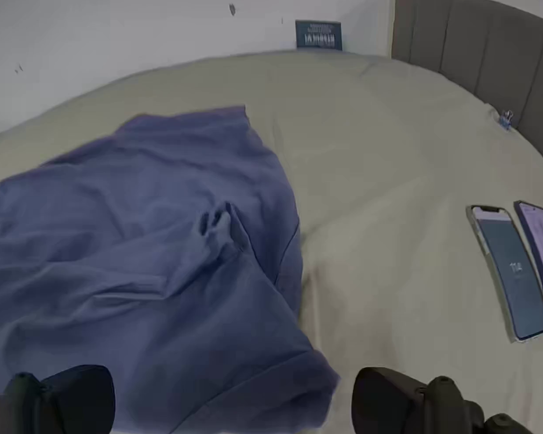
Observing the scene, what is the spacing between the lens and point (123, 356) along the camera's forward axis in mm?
147

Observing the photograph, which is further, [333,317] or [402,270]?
[402,270]

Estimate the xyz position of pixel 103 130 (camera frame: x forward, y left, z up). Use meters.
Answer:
(0.377, 0.302, 0.173)

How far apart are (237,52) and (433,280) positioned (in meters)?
0.956

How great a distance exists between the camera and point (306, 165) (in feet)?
0.833

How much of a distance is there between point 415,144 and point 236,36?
0.807 metres

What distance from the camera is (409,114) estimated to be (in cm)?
34.6

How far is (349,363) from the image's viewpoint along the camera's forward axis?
5.11 inches

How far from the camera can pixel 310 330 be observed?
14.5 cm

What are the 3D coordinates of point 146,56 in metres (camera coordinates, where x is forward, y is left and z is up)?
(0.755, 0.443, 0.635)

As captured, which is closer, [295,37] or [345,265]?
[345,265]

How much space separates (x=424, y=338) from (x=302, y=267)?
102mm

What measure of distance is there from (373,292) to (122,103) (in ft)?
2.032

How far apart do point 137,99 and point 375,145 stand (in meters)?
0.504

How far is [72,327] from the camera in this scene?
157 millimetres

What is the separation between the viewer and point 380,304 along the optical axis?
0.509 ft

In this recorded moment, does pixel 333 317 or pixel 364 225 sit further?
pixel 364 225

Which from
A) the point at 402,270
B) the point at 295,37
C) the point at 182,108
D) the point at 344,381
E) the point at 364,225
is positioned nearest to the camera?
the point at 344,381

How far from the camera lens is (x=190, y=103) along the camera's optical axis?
0.405m

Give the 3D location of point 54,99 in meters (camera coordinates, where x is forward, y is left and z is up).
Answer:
(0.748, 0.920, 0.577)

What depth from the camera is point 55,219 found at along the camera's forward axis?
23.5cm

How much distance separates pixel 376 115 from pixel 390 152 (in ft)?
0.334

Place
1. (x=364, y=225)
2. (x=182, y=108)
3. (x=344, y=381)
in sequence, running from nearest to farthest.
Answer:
(x=344, y=381) → (x=364, y=225) → (x=182, y=108)
